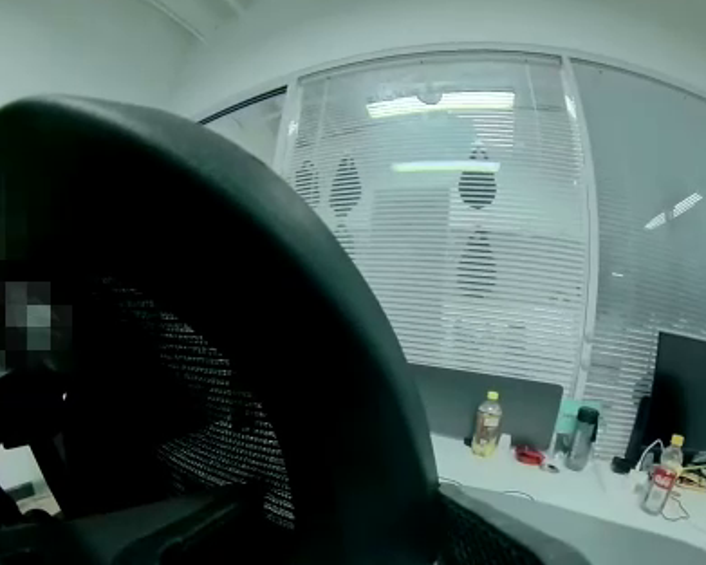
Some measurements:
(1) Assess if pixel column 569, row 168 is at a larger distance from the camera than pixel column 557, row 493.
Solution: Yes.
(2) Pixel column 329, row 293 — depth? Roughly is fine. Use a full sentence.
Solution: The scene depth at pixel column 329, row 293 is 7 centimetres.
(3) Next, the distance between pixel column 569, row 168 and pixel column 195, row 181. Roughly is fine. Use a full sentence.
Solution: Going straight from pixel column 569, row 168 to pixel column 195, row 181 covers 122 centimetres.
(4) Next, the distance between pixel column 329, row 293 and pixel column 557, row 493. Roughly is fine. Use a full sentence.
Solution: The real-world distance between pixel column 329, row 293 and pixel column 557, row 493 is approximately 87 centimetres.
